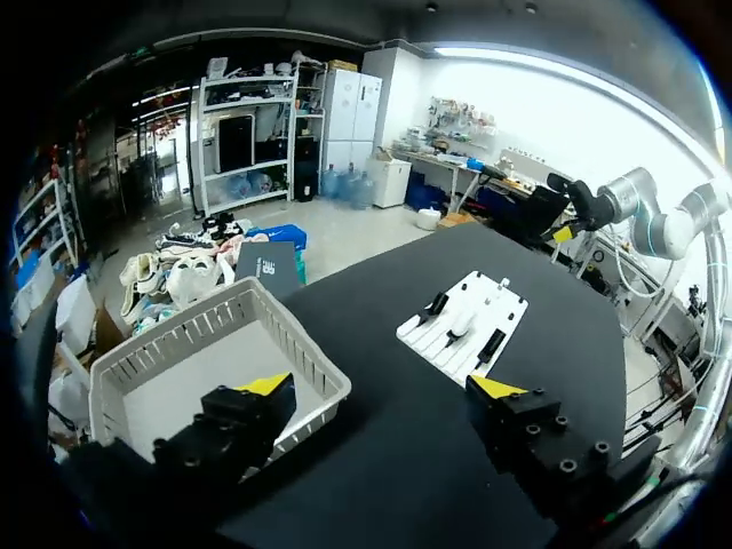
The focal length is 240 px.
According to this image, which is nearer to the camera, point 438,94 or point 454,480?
point 454,480

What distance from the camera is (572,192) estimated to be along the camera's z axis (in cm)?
36.2

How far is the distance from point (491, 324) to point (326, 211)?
2717 mm

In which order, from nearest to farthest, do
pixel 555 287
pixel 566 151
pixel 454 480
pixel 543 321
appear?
pixel 454 480, pixel 543 321, pixel 555 287, pixel 566 151

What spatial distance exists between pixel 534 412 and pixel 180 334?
16.12 inches

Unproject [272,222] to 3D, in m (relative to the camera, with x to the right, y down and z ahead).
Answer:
(-1.217, -0.726, 2.407)

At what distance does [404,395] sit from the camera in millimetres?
303

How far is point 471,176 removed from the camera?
2801 millimetres

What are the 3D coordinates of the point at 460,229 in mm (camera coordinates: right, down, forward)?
(269, -205, 796)

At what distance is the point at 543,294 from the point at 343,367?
540 mm

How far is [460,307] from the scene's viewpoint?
1.474 feet

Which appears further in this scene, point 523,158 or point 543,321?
point 523,158

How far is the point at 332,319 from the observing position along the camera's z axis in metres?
0.40

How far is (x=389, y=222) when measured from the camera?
2680 mm

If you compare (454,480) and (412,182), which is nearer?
(454,480)

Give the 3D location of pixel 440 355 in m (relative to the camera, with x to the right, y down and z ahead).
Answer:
(0.089, 0.103, 0.355)

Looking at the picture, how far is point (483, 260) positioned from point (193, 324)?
68.0cm

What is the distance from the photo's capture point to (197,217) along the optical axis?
236.3 cm

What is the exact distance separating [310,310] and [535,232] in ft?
7.31

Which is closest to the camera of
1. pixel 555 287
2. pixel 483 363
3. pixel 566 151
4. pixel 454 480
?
pixel 454 480

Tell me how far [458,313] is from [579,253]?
110.56 inches

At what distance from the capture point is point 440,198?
9.643ft

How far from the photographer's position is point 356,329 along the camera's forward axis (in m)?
0.39
